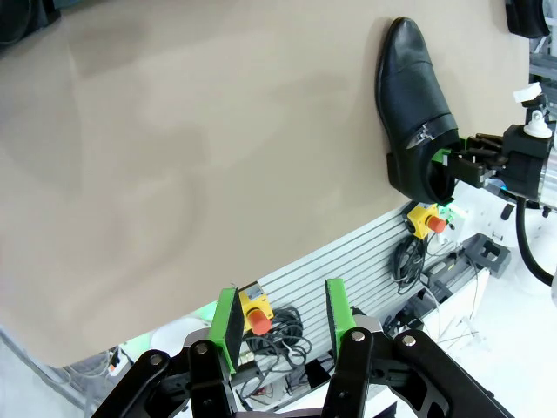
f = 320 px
the shoe at (409, 97) z-depth (meters) = 0.38
excess range of the surface at (515, 404) relative to the surface at (472, 196) (meters) = 0.21
camera range to the surface at (197, 299) (meters) = 0.42
farther from lens, the surface at (419, 195) or the surface at (509, 179) = surface at (419, 195)
sensor-to-surface at (486, 346) distance (meters) = 1.14
